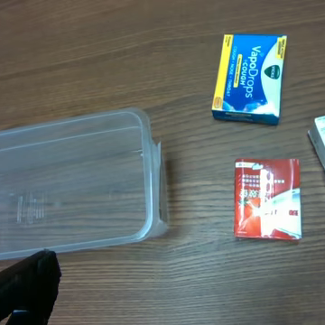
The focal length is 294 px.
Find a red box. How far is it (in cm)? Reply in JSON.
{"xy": [269, 199], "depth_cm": 31.5}
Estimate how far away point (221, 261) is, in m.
0.334
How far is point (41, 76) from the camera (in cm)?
45.8
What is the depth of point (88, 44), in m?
0.460
